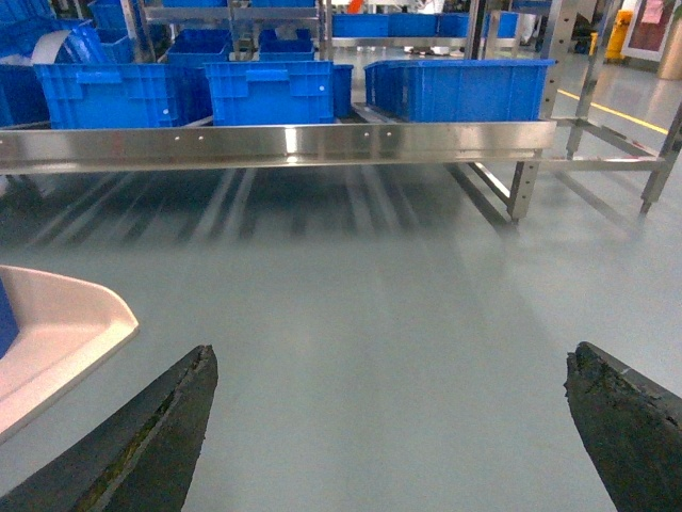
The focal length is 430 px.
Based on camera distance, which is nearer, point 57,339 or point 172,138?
point 57,339

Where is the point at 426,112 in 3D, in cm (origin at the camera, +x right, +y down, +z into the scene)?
(20.3, -39.7, 111.1)

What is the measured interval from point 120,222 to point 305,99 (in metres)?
0.82

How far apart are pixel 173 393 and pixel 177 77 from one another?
4.263 feet

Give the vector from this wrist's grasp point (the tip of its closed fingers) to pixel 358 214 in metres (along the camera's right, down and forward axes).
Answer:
(0.025, -0.197, 1.390)

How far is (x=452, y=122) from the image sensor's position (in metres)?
1.12

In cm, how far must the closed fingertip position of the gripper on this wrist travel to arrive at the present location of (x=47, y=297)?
29.5

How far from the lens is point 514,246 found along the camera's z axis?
129.6cm

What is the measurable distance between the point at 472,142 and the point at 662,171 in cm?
80.4

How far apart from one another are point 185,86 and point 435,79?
2.369 feet

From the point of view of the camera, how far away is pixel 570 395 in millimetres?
102

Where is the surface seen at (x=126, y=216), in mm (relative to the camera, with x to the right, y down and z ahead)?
(-790, -174, 1509)

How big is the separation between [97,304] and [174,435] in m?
0.27

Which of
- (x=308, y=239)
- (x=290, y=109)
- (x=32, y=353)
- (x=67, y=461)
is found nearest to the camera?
(x=67, y=461)

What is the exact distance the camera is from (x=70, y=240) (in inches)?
53.20

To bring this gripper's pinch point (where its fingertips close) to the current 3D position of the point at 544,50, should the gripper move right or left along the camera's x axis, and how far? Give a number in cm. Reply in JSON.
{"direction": "right", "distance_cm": 50.8}

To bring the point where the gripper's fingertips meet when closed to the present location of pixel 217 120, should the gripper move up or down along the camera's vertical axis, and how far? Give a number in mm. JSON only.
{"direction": "up", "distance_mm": 398}

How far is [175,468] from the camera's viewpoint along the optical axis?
0.271ft

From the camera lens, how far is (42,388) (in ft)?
0.79

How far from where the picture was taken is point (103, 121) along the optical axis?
1.12 metres

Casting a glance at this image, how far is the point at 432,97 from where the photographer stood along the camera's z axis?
109.4cm

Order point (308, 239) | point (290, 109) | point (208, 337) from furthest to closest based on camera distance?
point (308, 239) > point (290, 109) > point (208, 337)

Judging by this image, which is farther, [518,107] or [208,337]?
[518,107]

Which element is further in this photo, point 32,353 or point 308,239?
point 308,239

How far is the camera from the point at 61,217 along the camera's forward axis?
4.950 ft

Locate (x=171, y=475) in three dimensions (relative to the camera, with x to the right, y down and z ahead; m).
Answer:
(-0.034, 0.040, 0.081)
